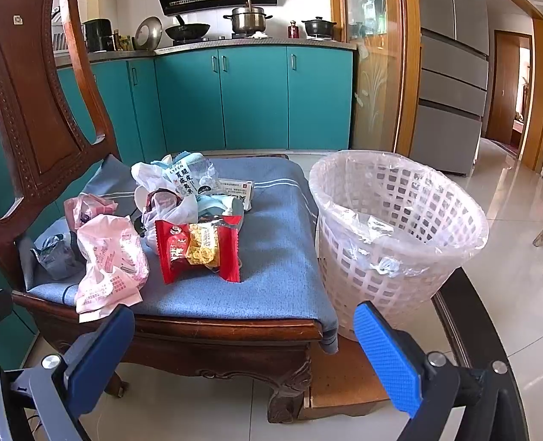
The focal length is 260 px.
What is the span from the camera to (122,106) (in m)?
1.064

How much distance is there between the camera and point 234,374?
0.878ft

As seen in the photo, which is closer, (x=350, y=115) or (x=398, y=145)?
(x=398, y=145)

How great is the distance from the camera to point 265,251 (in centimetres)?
30.1

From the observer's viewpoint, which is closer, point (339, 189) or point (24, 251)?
point (24, 251)

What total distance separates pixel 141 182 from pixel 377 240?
27.3 cm

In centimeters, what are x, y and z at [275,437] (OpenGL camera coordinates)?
(2.2, -47.2, -42.8)

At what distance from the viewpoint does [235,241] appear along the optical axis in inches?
10.26

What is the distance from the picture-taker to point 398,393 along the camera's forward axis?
6.4 centimetres

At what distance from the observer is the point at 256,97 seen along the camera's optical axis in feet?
4.982

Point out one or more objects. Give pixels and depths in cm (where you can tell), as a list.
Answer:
- grey fridge (450,60)
- pink-printed bag (113,261): 22.8 cm
- red noodle packet (198,248): 26.0 cm
- carved wooden chair (36,82)
- blue striped cushion (275,261): 28.8 cm
- white lattice basket (399,235): 24.0 cm

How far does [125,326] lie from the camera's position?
0.093 meters

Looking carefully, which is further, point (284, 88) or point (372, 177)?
point (284, 88)

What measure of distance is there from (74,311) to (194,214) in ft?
0.607

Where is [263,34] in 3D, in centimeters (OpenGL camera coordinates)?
(-2.1, 112.5, -130.1)

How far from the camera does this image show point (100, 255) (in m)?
0.222

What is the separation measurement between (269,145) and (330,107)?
0.482 m

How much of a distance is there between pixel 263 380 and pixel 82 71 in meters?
0.661
